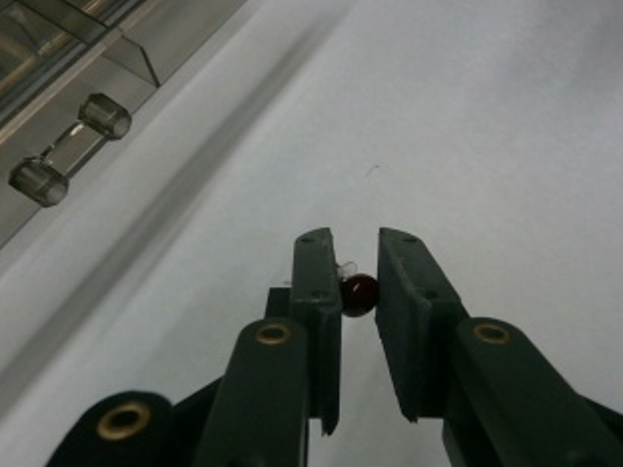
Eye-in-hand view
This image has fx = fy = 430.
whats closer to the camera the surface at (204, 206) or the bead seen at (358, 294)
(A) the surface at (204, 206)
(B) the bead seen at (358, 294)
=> B
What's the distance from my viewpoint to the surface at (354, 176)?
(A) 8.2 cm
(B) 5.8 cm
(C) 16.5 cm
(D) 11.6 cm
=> C
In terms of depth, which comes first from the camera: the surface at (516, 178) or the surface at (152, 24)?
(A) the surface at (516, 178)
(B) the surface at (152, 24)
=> B
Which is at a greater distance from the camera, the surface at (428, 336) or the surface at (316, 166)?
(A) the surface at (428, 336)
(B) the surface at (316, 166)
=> B
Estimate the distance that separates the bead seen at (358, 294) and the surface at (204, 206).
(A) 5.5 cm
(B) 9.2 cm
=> B
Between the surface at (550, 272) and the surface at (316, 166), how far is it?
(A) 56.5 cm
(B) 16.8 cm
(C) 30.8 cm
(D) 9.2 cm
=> D
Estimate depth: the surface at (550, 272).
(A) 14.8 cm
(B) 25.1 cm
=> A
